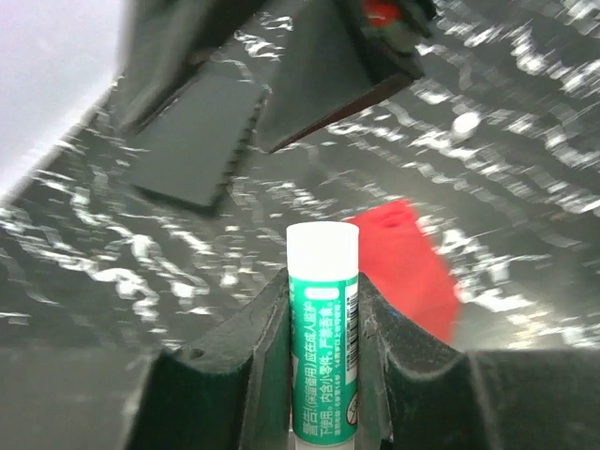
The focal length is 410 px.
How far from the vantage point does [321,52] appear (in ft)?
0.606

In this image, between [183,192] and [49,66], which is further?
[49,66]

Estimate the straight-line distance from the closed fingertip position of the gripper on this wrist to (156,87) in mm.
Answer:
83

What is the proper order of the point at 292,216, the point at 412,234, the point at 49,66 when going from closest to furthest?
the point at 412,234, the point at 292,216, the point at 49,66

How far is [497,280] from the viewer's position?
0.377 meters

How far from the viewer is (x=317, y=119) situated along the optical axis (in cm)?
18.8

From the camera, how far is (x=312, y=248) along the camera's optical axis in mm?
103

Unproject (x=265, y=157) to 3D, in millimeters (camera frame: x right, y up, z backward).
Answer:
(-38, 76, -464)

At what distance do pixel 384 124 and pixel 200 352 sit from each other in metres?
0.422

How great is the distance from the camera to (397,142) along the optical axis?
1.468 ft

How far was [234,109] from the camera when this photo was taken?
0.468 m

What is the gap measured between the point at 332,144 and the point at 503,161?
188mm

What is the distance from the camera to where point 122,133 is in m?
0.506

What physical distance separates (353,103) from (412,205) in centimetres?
25.5

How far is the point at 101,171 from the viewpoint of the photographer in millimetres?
491

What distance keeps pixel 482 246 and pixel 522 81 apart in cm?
21.3

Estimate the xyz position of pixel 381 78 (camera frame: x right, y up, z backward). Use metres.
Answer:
(0.035, 0.063, -0.172)

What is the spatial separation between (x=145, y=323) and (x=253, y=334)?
1.194 feet

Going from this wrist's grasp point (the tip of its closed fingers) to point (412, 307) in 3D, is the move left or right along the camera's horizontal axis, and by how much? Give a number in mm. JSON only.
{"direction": "right", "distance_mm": 99}

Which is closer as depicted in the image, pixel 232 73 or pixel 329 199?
pixel 329 199

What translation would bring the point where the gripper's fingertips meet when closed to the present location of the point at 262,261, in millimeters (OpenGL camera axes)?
(-46, -18, -271)

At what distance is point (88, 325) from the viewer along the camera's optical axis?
1.389ft

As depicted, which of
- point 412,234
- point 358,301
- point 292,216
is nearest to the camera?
point 358,301

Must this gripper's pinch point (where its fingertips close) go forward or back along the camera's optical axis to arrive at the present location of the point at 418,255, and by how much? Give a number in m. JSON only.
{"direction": "forward", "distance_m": 0.244}

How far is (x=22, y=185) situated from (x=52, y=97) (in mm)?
111

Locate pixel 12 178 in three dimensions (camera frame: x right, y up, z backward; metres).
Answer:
(-0.340, 0.055, -0.503)

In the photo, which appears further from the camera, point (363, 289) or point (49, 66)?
point (49, 66)
